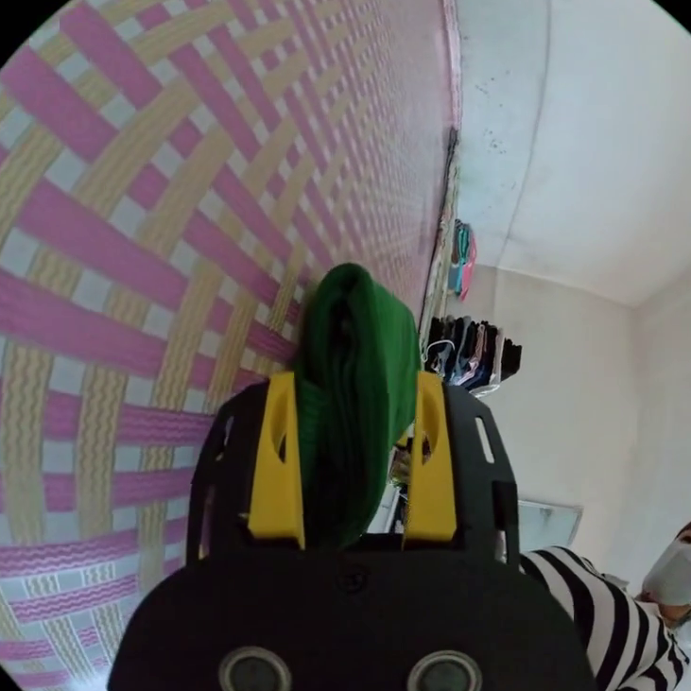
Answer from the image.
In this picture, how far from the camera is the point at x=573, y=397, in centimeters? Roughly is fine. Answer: ~160 cm
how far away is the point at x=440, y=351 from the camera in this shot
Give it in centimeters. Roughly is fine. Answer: ~90 cm
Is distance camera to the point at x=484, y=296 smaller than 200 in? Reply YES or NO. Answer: YES
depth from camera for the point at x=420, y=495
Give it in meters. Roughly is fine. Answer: ~0.06 m
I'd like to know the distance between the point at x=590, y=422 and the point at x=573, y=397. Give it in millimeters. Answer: ~274 mm
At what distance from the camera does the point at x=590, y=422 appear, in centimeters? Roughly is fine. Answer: ~151 cm
